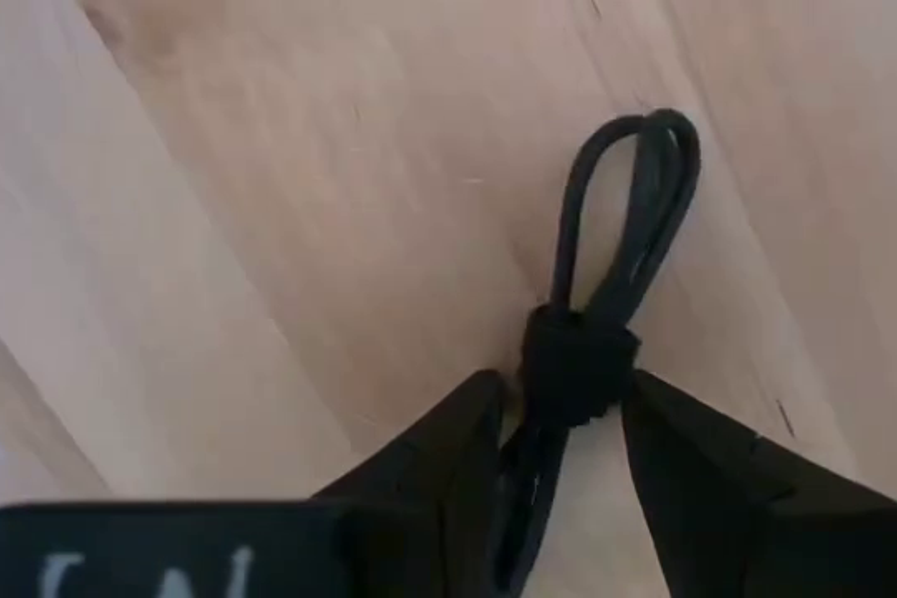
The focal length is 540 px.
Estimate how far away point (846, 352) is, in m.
0.114
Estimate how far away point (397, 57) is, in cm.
9.7
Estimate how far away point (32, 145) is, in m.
0.093
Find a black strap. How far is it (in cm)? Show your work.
Position in the image: (582, 346)
Edge pixels: (527, 334), (631, 367)
Size in pixels = sqrt((631 - 527)**2 + (367 - 334)**2) = 109 px
True size ~ 2.1 cm
Distance from the camera = focal length * true size / size in pixels = 540 * 2.1 / 109 = 10.4 cm
